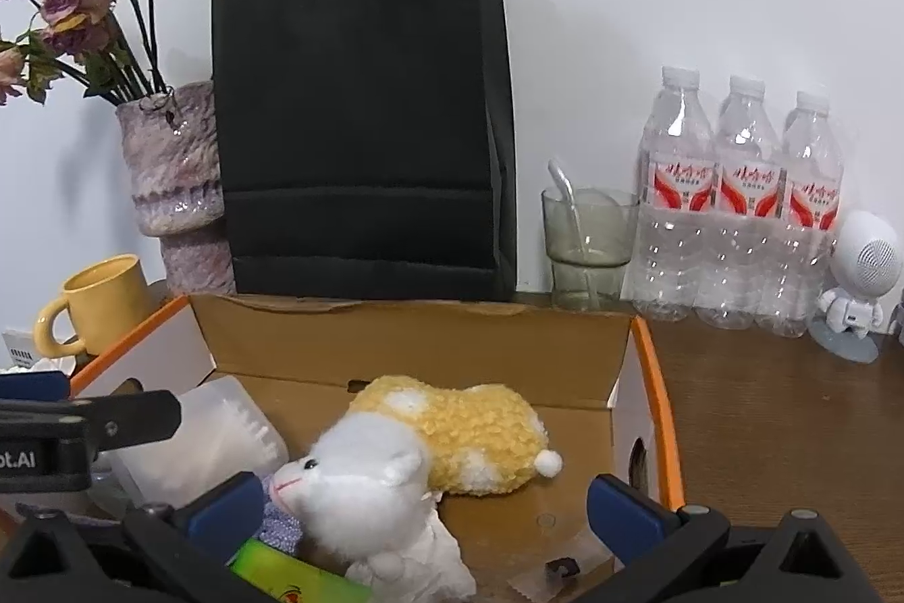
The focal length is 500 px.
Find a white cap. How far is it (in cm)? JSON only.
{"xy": [679, 77], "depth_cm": 32.7}
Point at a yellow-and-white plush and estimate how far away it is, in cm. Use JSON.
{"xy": [487, 443], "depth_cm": 23.6}
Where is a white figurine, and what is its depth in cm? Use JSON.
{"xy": [360, 495], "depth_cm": 18.5}
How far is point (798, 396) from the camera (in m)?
0.317
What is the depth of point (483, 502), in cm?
26.4
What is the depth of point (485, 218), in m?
0.360
